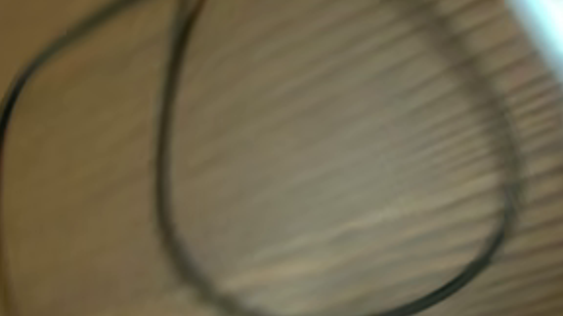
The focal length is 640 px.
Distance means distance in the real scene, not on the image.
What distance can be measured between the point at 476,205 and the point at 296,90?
0.091 meters

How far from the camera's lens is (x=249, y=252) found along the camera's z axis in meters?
0.278

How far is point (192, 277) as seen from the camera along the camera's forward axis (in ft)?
0.925

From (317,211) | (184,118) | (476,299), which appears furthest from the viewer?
(184,118)

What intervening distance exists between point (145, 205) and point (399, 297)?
12.2 cm

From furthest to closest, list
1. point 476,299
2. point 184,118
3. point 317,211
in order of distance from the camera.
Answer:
point 184,118, point 317,211, point 476,299

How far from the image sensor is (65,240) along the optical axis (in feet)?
0.983

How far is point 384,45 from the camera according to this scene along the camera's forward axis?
280 millimetres

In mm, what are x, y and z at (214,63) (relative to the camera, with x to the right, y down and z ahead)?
(-32, -44, 297)

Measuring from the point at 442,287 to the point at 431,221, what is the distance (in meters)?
0.027

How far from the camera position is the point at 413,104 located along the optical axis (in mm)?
273

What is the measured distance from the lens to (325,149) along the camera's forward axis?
278 millimetres

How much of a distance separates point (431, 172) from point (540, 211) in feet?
0.147

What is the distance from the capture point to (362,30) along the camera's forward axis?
0.930ft

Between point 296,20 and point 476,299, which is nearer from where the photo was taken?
point 476,299

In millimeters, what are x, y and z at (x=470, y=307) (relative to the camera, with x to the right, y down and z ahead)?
(75, 60, 254)

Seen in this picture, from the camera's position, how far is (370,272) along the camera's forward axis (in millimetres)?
265

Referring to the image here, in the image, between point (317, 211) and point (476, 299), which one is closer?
point (476, 299)

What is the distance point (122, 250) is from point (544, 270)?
0.598 ft

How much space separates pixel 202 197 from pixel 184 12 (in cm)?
9.0

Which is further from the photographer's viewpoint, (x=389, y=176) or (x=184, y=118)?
(x=184, y=118)

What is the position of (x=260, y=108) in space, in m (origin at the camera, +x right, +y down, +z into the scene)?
(-0.009, -0.022, 0.288)

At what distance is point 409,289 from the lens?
0.261 metres
